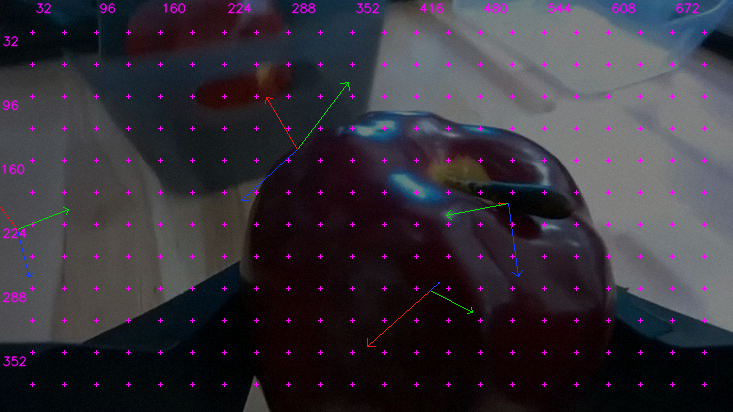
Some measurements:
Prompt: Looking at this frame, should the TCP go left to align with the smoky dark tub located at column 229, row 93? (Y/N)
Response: Y

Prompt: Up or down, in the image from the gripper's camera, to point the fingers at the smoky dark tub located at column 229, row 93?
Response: Up

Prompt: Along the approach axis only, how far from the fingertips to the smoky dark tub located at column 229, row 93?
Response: 0.071 meters

